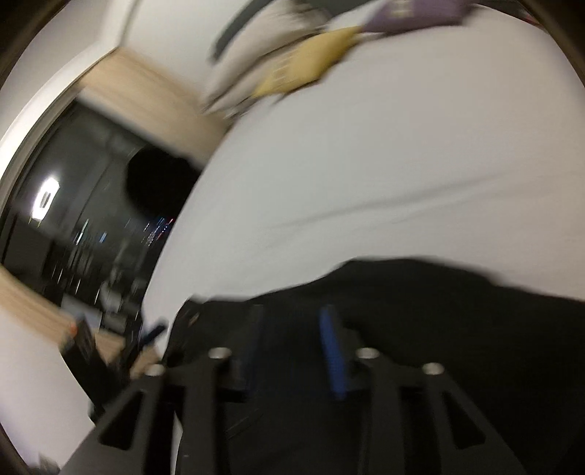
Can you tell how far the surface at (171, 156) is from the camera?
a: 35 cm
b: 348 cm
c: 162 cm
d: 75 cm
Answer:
c
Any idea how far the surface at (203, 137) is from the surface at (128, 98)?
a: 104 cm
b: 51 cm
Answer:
a
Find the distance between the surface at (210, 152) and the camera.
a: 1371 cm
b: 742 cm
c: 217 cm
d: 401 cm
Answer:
c
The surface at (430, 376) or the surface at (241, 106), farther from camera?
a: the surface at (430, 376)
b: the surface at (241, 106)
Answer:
b
